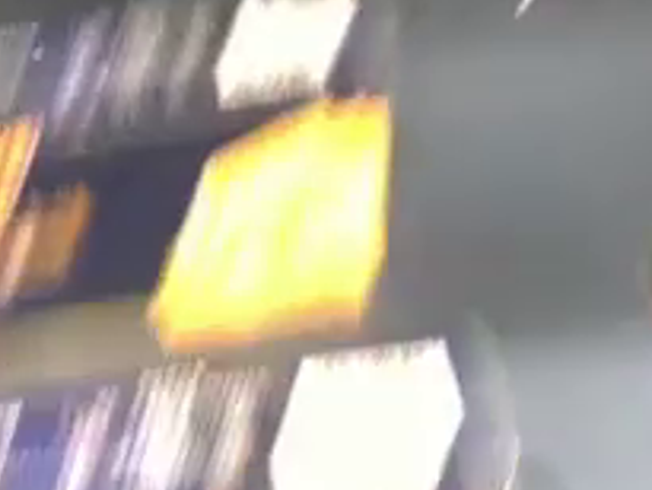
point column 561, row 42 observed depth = 43.9 cm
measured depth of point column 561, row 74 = 42.7 cm
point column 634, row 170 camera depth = 39.4 cm
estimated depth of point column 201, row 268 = 32.6 cm
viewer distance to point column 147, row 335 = 34.3 cm
